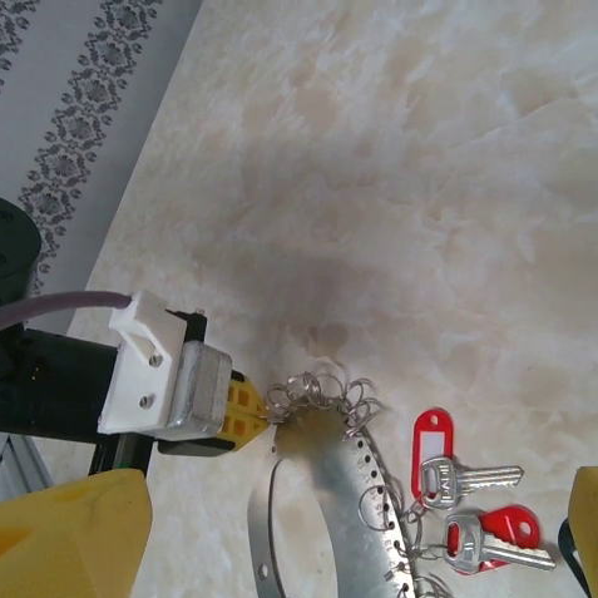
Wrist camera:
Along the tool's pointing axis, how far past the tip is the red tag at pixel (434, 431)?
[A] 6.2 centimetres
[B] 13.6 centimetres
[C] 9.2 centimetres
[B] 13.6 centimetres
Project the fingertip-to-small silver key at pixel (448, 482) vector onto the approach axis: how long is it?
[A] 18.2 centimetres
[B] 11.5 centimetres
[B] 11.5 centimetres
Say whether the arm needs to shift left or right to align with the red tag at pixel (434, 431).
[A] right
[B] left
[A] right
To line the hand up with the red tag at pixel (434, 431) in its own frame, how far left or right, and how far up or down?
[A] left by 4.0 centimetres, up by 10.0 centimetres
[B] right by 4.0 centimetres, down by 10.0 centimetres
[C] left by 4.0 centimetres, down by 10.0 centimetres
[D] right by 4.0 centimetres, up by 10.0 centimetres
[B] right by 4.0 centimetres, down by 10.0 centimetres
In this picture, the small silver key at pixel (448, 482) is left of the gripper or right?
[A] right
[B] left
[A] right
